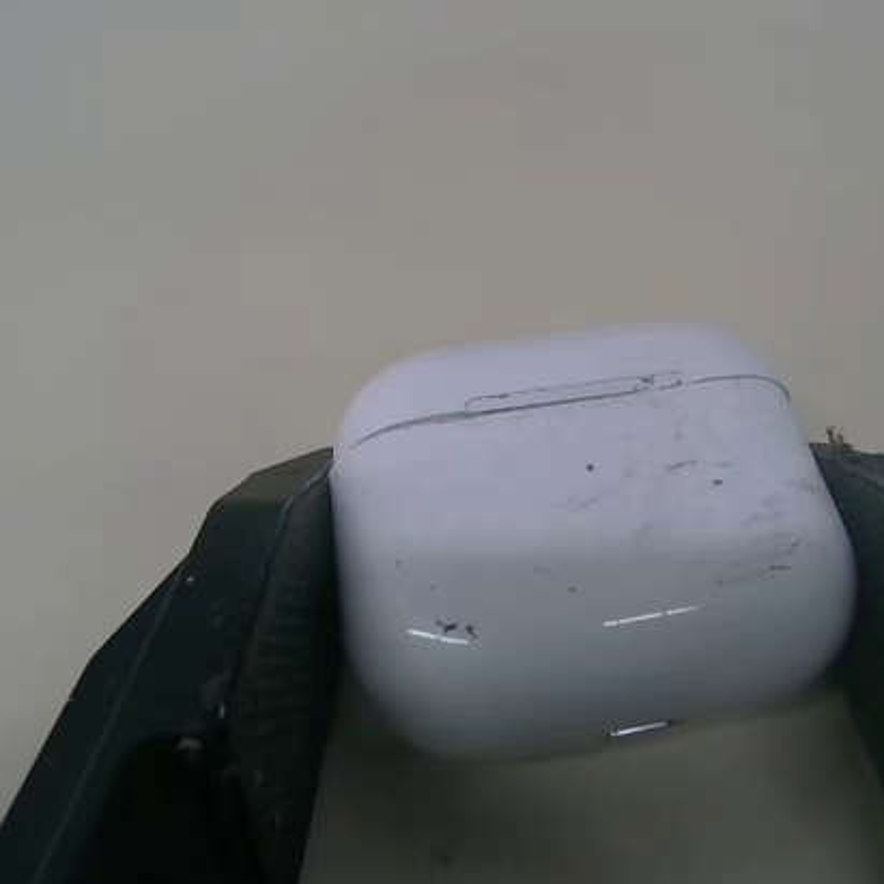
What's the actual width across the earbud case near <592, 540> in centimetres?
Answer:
Just about 4.8 centimeters.
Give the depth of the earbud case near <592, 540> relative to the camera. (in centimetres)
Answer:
Somewhere near 7.8 centimeters.
